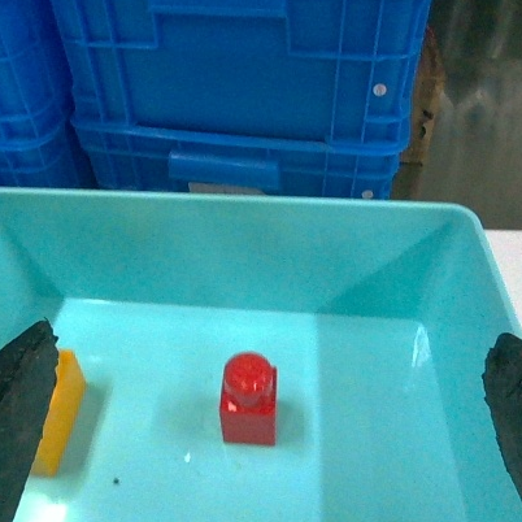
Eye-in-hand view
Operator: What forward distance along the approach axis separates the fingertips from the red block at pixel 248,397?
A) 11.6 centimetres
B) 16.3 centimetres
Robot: A
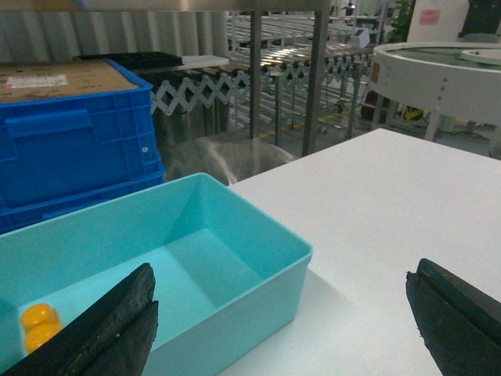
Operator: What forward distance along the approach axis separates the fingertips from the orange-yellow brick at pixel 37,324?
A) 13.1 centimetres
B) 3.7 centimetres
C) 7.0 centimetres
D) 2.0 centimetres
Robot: A
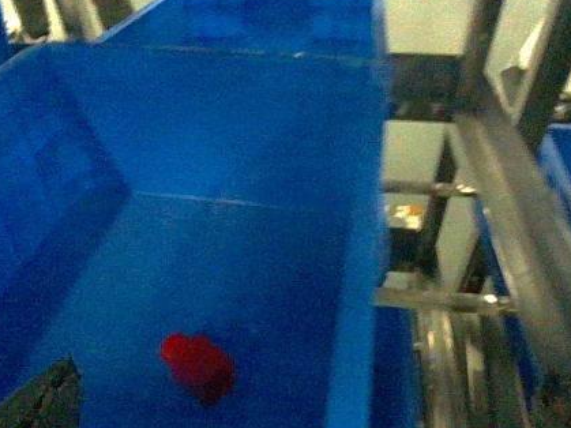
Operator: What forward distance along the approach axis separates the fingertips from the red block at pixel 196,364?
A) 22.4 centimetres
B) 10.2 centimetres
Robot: A
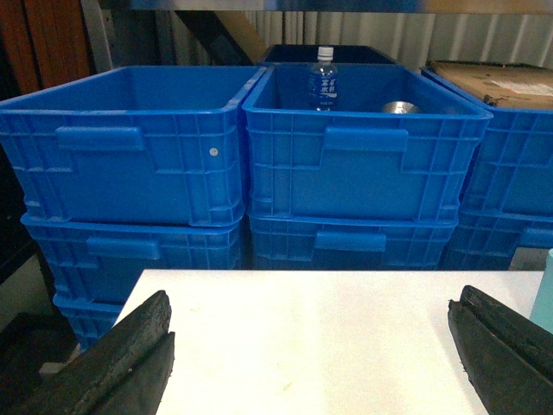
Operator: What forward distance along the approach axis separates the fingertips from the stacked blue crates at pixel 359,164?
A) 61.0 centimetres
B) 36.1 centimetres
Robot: B
